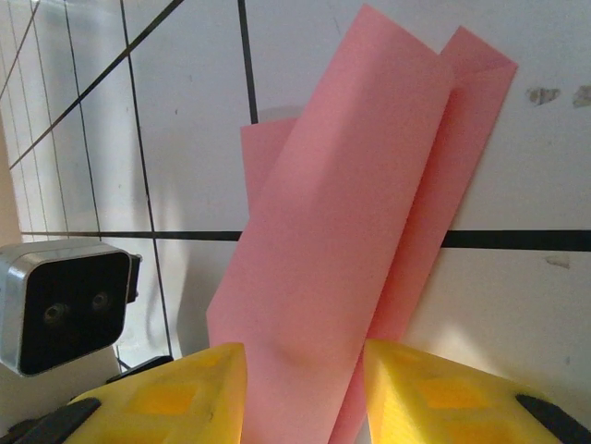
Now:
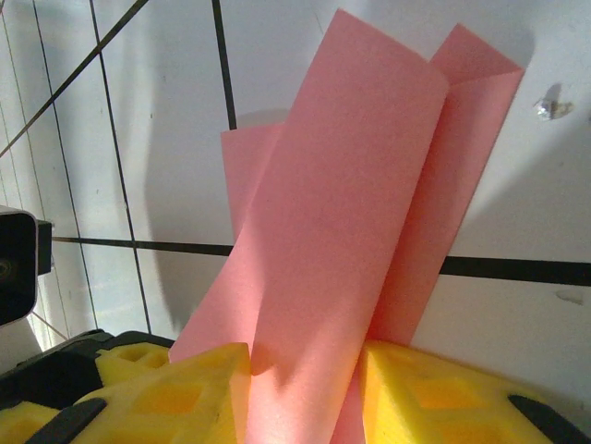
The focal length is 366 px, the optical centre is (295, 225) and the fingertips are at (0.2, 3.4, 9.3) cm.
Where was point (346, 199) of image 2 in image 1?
[357, 185]
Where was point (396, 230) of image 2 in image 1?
[403, 213]
